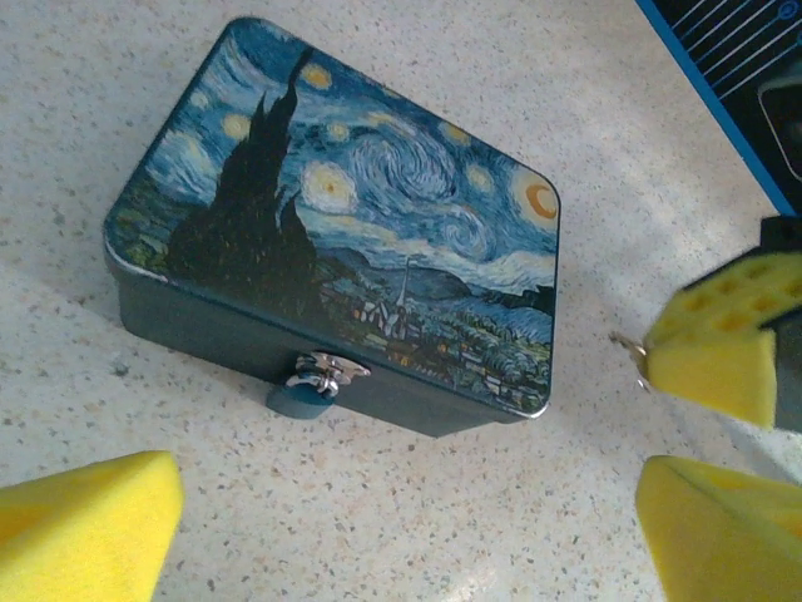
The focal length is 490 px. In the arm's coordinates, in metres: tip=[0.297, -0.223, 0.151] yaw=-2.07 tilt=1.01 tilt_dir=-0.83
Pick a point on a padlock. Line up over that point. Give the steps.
Padlock: pixel (315, 383)
Going straight down, the gripper lands at: (258, 510)
Gap right in the image ≈ 0.006 m
Gap up in the image ≈ 0.043 m
Image right, in the arm's axes = (cos(yaw), sin(yaw)) = (cos(-2.07), sin(-2.07)) = (-0.479, -0.878)
Image up, in the arm's axes = (-sin(yaw), cos(yaw)) = (0.878, -0.479)
Move = gap right × image right + gap up × image up = 0.006 × (-0.479, -0.878) + 0.043 × (0.878, -0.479) = (0.035, -0.026) m
New position = tip + move = (0.297, -0.223) + (0.035, -0.026) = (0.332, -0.249) m
Length of the move = √(0.035² + (-0.026)²) = 0.044 m
Lined up before moving (within 0.02 m)? 0.044 ≥ 0.02, so no
